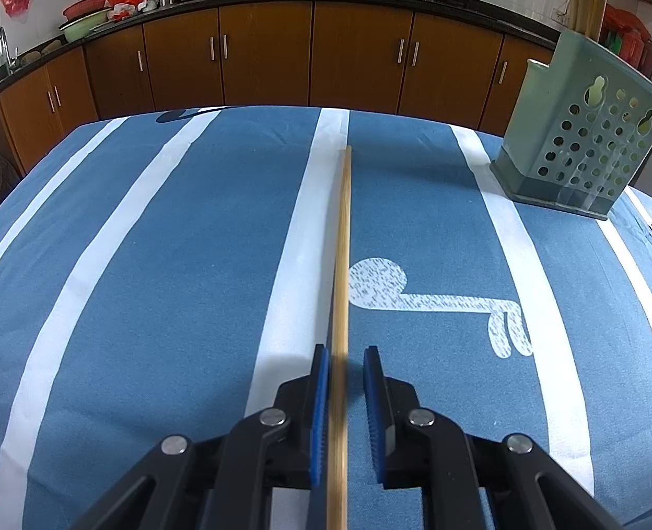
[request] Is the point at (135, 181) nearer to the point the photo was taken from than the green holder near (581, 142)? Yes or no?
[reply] No
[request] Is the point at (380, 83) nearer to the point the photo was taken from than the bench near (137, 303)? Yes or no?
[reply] No
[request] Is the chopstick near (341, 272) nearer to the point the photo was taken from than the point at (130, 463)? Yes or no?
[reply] No
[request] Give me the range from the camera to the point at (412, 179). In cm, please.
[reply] Along the camera's viewing axis, the point at (412, 179) is 21.8 centimetres out.
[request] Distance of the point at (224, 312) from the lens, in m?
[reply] The depth of the point at (224, 312) is 0.140 metres.
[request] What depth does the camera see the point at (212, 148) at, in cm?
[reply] From the viewpoint of this photo, the point at (212, 148) is 23.8 centimetres away.
